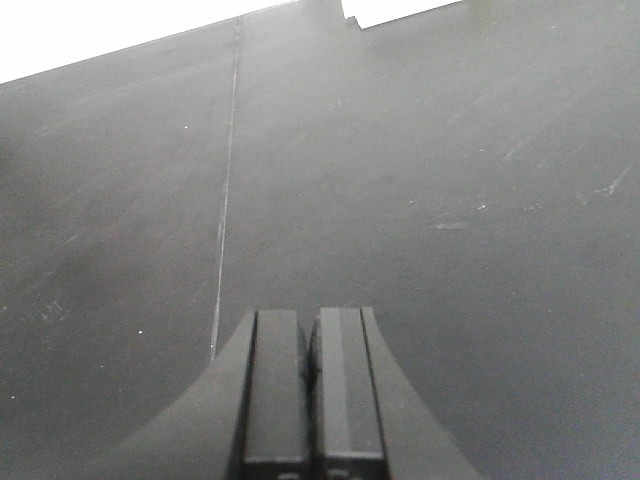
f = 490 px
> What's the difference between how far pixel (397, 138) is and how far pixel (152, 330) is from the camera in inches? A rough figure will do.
Approximately 4 inches.
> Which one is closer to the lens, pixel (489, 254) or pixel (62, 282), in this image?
Pixel (489, 254) is closest.
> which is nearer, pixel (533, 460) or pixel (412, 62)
The nearer one is pixel (533, 460).
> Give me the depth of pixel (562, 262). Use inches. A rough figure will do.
Its depth is about 10 inches.
